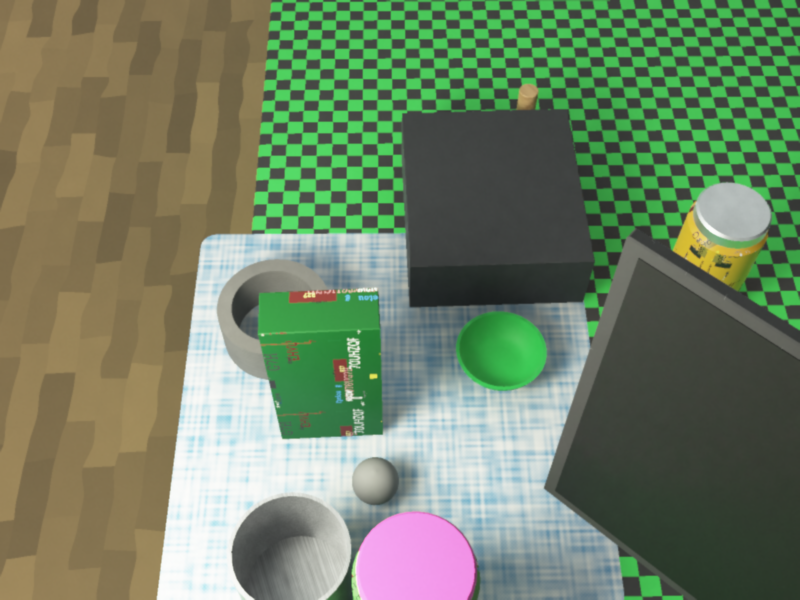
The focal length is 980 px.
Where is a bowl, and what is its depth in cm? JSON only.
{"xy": [501, 351], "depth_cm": 90.8}
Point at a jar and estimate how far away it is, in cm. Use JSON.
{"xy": [725, 232], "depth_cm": 84.2}
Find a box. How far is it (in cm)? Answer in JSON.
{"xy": [493, 209], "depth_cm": 91.7}
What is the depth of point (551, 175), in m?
0.940
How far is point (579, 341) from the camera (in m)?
0.919
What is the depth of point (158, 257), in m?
1.885
